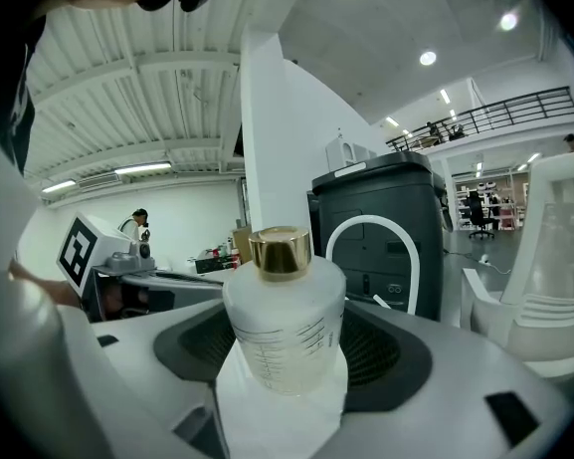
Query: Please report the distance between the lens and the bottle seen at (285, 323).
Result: 5.5cm.
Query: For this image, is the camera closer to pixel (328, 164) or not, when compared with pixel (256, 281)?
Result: No.
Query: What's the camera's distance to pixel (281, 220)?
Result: 64.8cm.
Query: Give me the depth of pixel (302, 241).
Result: 6.4cm.
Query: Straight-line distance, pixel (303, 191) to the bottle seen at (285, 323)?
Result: 68.6cm.
